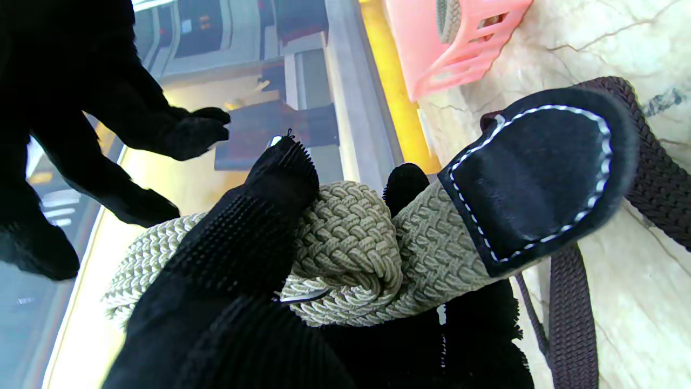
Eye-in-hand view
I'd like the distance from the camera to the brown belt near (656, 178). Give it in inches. 5.3 inches
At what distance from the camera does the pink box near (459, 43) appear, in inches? 9.2 inches
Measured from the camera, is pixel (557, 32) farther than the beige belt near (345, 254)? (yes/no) yes
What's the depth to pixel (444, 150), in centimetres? 50.3 centimetres
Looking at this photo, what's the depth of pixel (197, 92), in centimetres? 70.3 centimetres
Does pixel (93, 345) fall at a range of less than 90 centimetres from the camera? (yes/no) yes
